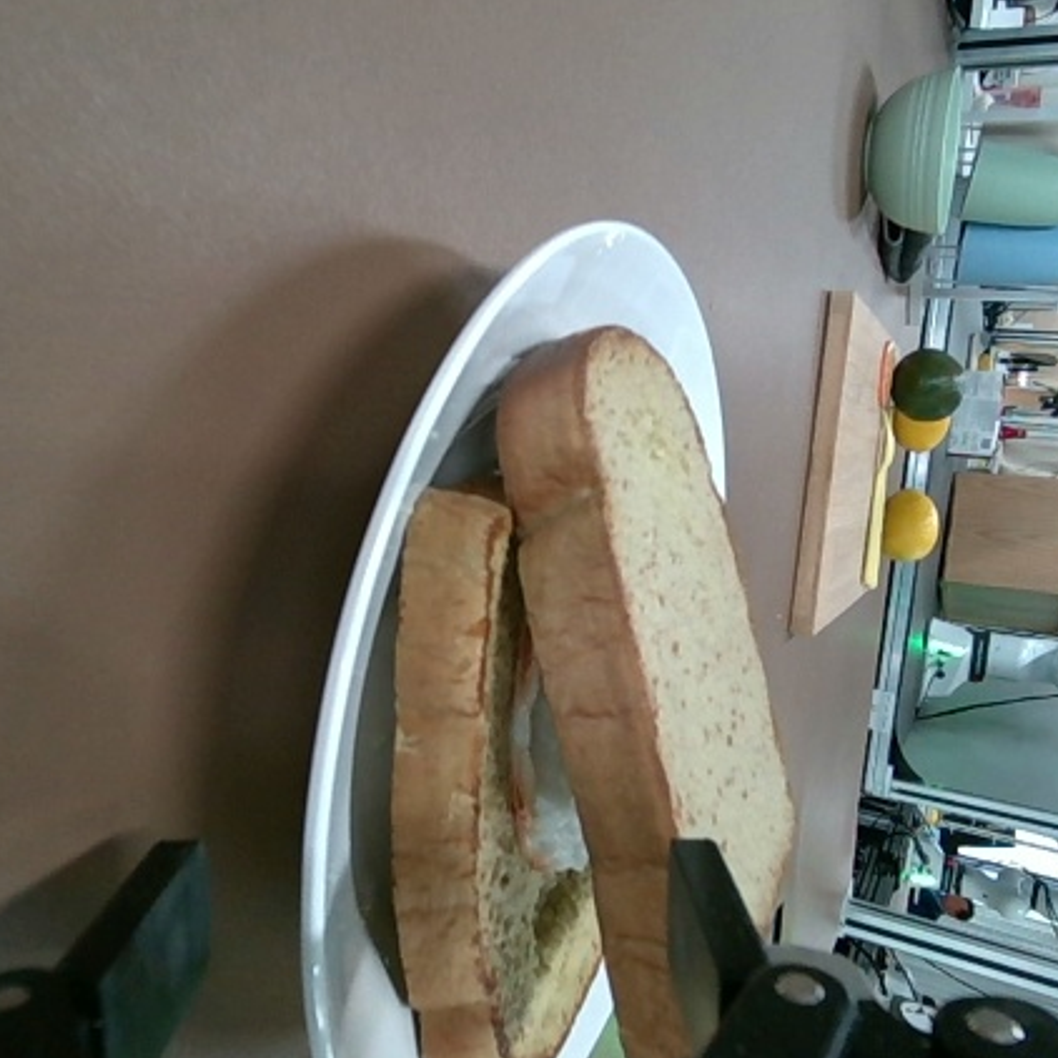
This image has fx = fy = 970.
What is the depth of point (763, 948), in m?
0.119
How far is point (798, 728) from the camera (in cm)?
76.0
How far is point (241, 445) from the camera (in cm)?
16.7
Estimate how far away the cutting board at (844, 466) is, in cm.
71.2
